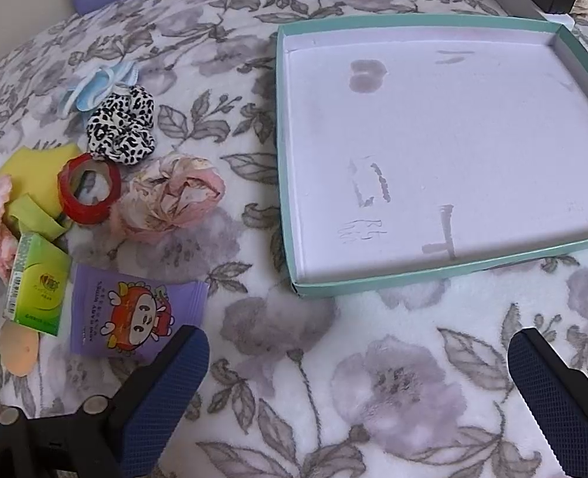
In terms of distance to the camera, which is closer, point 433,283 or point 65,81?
point 433,283

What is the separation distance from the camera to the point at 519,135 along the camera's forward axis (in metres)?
0.230

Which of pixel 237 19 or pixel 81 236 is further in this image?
pixel 237 19

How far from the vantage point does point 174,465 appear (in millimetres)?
180

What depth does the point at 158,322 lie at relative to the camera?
7.88 inches

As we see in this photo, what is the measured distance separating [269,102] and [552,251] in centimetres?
23.6

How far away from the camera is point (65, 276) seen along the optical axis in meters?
0.239

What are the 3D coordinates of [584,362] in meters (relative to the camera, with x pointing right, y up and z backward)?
(0.176, -0.081, -0.160)

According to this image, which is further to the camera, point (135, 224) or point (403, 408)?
point (135, 224)

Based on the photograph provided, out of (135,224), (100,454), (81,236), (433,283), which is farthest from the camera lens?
(81,236)

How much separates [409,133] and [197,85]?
19.6 centimetres

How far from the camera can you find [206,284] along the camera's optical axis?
22.1 cm

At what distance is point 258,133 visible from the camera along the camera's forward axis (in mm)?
268

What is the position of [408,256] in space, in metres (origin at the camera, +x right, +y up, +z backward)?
(0.069, -0.011, -0.209)

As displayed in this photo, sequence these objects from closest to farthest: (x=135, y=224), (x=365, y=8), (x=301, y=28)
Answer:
1. (x=135, y=224)
2. (x=301, y=28)
3. (x=365, y=8)

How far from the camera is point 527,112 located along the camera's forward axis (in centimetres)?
23.8

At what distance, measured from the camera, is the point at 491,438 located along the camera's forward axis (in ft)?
0.514

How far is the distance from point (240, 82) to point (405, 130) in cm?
15.2

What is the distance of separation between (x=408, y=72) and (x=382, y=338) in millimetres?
217

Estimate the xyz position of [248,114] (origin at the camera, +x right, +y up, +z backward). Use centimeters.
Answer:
(-3.9, 9.9, -27.8)

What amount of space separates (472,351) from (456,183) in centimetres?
11.2

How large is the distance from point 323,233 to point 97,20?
1.675ft

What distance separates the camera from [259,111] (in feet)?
0.911
